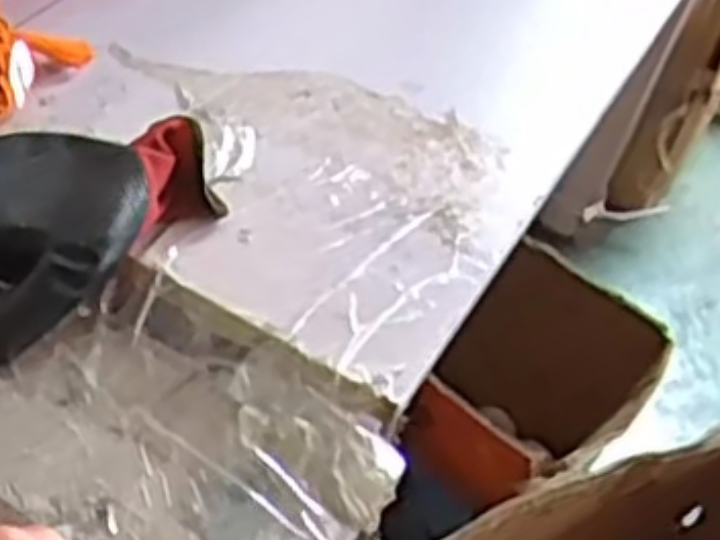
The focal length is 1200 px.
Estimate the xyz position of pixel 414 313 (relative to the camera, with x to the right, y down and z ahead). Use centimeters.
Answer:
(2.2, 2.0, 59.0)

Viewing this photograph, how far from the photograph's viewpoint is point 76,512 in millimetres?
486

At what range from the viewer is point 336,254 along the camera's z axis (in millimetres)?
613

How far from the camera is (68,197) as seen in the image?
566 mm

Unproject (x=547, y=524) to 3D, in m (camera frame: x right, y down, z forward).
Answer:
(0.136, 0.195, 1.028)

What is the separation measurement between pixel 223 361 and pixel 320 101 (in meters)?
0.215

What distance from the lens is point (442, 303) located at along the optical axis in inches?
23.73

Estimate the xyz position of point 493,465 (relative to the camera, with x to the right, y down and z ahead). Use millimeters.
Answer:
(112, 174, 1179)

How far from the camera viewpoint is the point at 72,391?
0.529 m

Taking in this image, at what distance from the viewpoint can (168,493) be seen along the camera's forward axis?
505 mm

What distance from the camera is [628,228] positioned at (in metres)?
1.914

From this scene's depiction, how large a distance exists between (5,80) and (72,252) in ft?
0.414

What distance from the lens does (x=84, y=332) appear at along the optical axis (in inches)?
21.71

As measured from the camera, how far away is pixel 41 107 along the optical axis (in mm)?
646
